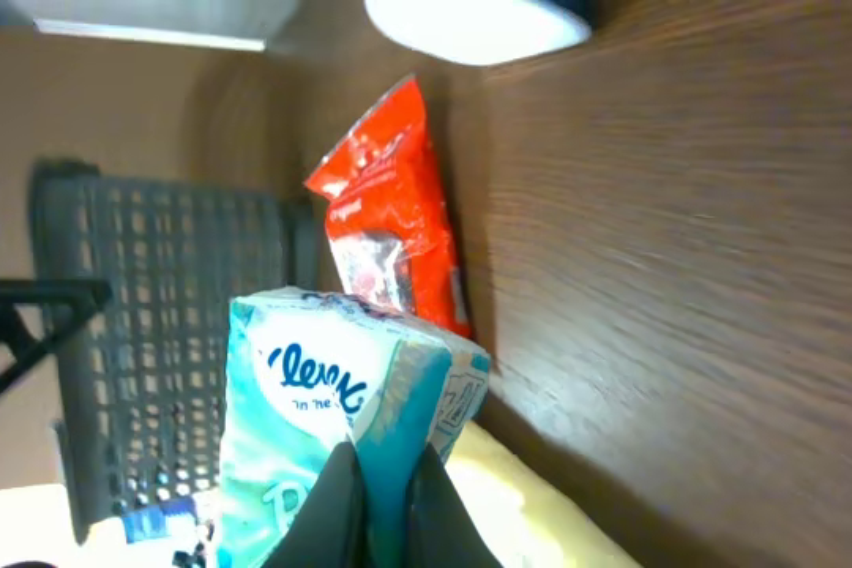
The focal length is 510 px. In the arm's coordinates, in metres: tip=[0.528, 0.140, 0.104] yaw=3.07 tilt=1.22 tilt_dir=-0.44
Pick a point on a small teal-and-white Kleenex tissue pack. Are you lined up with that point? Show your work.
Small teal-and-white Kleenex tissue pack: pixel (346, 371)
Spot straight below the gripper: (771, 402)
Error right in the image ≈ 0.002 m
Error up in the image ≈ 0.020 m
Image right, in the arm's axes = (cos(yaw), sin(yaw)) = (cos(3.07), sin(3.07)) = (-0.997, 0.072)
Image up, in the arm's axes = (-sin(yaw), cos(yaw)) = (-0.072, -0.997)
Move = error right × image right + error up × image up = 0.002 × (-0.997, 0.072) + 0.020 × (-0.072, -0.997) = (-0.003, -0.020) m
Target = tip + move = (0.528, 0.140) + (-0.003, -0.020) = (0.525, 0.120) m
Length of the move = √((-0.003)² + (-0.020)²) = 0.02022 m
Lined up (within 0.02 m)? 0.02022 ≥ 0.02, so no
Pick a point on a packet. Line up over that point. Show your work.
Packet: pixel (374, 175)
Spot straight below the gripper: (771, 402)
Error right in the image ≈ -0.183 m
Error up in the image ≈ 0.078 m
Image right, in the arm's axes = (cos(yaw), sin(yaw)) = (cos(3.07), sin(3.07)) = (-0.997, 0.072)
Image up, in the arm's axes = (-sin(yaw), cos(yaw)) = (-0.072, -0.997)
Move = error right × image right + error up × image up = -0.183 × (-0.997, 0.072) + 0.078 × (-0.072, -0.997) = (0.177, -0.091) m
Target = tip + move = (0.528, 0.140) + (0.177, -0.091) = (0.705, 0.049) m
Length of the move = √(0.177² + (-0.091)²) = 0.199 m
Lined up before the move (within 0.02 m)? 0.199 ≥ 0.02, so no
